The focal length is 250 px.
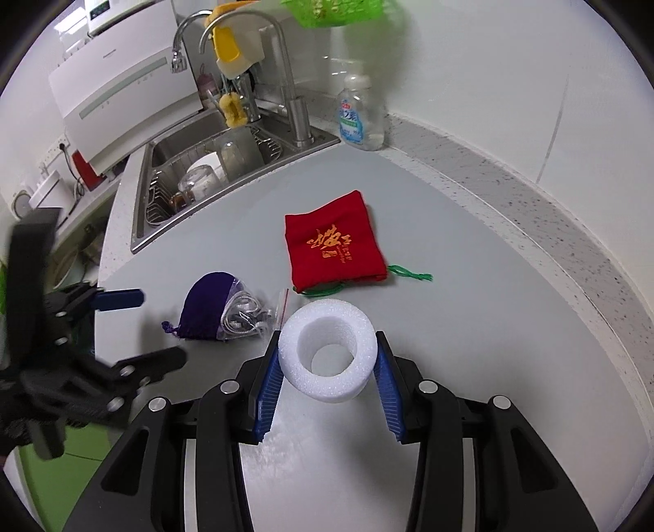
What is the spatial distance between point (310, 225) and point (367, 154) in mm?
190

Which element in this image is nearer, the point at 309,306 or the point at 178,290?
the point at 309,306

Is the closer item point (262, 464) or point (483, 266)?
point (262, 464)

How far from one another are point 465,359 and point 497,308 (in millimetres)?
62

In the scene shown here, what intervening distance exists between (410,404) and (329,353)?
0.130 m

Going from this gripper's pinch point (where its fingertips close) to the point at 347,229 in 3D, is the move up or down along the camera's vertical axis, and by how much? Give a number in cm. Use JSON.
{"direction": "up", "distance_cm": 8.6}

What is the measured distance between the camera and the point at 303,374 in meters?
0.098

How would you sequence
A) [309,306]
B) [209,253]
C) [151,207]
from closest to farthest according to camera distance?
[309,306]
[209,253]
[151,207]

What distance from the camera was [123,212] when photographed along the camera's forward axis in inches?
15.62

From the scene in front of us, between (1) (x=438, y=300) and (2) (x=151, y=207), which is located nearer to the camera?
(1) (x=438, y=300)

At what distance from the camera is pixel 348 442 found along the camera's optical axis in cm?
15.3

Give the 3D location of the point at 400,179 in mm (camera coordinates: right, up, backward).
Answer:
(96, 135, -312)

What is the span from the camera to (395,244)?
24.9 centimetres

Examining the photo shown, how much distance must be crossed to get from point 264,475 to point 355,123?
440 mm

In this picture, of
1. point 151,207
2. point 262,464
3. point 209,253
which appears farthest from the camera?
point 151,207

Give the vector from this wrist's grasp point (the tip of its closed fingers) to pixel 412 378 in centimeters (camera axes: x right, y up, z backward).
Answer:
(2.9, 0.1, 4.7)

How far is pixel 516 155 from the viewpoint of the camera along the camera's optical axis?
0.199 meters

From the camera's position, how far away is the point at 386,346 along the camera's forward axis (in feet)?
0.336

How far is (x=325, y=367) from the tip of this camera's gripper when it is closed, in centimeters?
6.8

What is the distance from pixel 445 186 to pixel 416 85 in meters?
0.152

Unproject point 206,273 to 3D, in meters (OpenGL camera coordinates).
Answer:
(-0.138, 0.005, -0.257)

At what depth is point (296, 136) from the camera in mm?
397

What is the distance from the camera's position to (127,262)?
29.5cm

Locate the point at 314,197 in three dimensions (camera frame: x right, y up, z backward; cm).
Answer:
(-1.9, 10.4, -30.8)

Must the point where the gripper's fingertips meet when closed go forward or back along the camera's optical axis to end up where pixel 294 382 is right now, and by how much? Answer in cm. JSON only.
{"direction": "back", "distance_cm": 3.2}

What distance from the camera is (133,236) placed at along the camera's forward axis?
0.322 metres

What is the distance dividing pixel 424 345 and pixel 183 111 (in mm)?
1123
